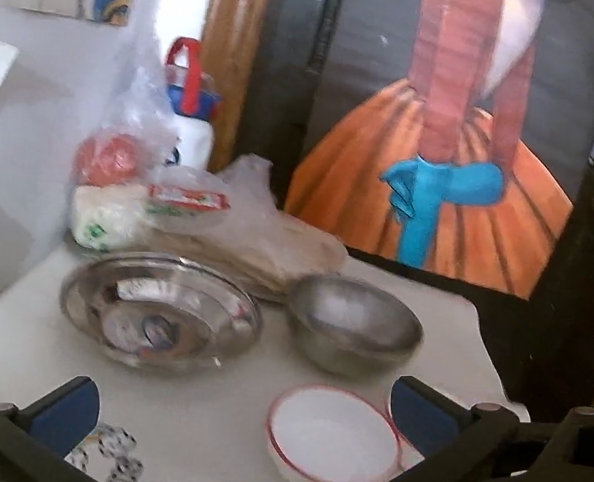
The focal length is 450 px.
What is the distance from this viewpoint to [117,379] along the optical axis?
0.300m

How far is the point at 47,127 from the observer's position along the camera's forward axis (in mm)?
369

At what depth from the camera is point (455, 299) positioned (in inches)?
24.00

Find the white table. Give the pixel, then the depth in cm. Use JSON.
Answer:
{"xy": [192, 412], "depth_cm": 29.7}

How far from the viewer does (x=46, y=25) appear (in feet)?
1.019

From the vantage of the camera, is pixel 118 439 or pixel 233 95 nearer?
pixel 118 439

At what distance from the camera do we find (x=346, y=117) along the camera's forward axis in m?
0.827

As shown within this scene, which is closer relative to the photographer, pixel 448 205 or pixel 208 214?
pixel 208 214

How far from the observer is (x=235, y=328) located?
0.366 m

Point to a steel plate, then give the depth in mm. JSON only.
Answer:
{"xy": [160, 315], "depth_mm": 373}

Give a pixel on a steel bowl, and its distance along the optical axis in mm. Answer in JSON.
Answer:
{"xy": [352, 326], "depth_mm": 415}

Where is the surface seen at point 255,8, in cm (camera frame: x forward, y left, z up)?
(55.1, 4.8, 31.3)

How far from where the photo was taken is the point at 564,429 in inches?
3.04

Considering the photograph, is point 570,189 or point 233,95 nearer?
point 233,95

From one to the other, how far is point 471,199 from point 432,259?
15.2 cm

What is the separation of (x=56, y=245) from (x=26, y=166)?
4.28 inches

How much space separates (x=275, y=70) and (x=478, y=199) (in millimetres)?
477

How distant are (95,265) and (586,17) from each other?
1006 millimetres

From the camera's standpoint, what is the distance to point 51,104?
14.32 inches

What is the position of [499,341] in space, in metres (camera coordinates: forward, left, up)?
(1.020, -0.504, -0.238)
